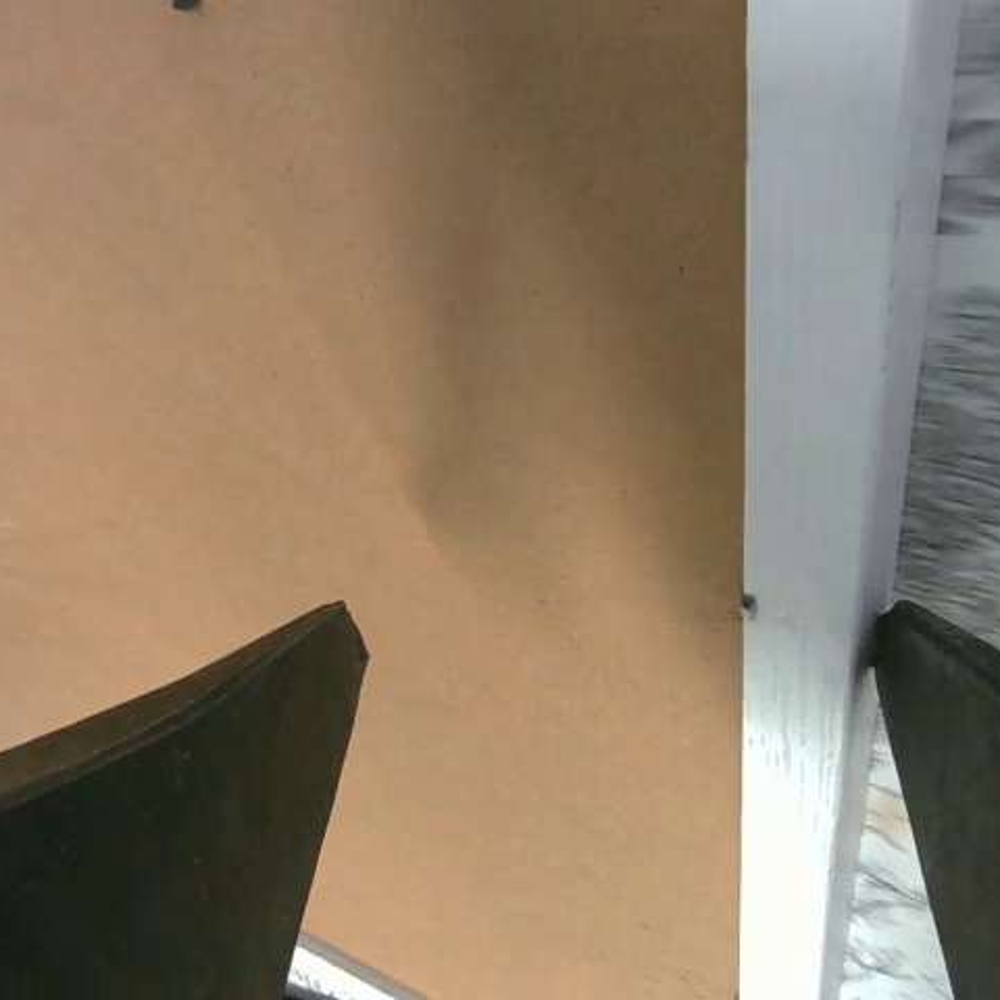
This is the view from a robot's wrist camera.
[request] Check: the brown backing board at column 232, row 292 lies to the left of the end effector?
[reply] Yes
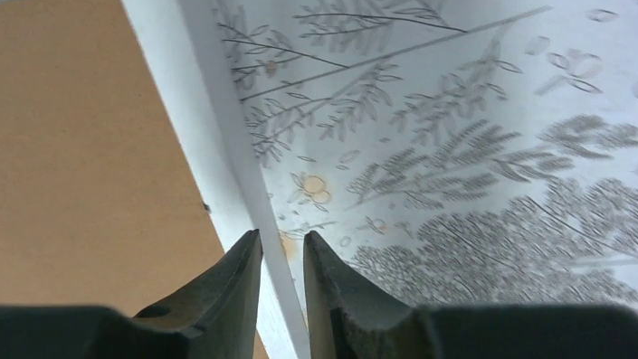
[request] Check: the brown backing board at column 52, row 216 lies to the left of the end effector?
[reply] Yes
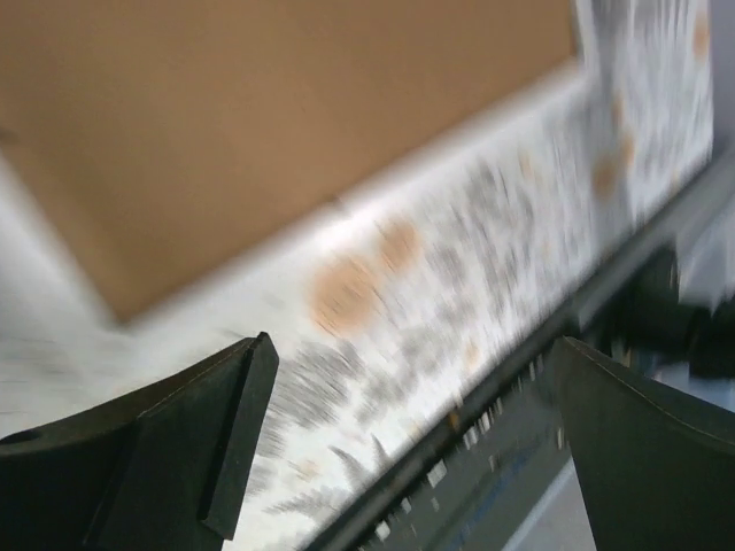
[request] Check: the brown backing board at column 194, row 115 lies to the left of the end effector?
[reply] Yes
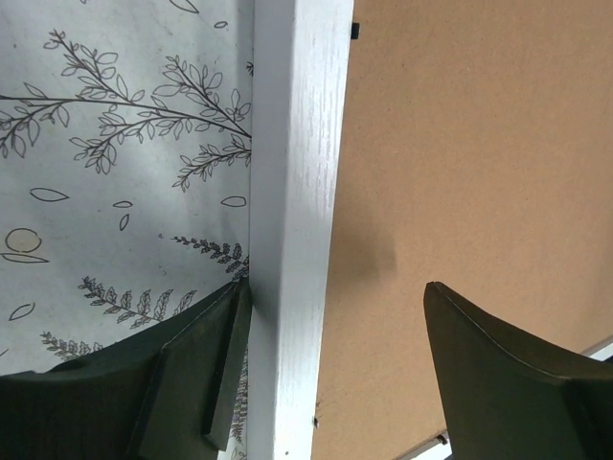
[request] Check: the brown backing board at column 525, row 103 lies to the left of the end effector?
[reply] No
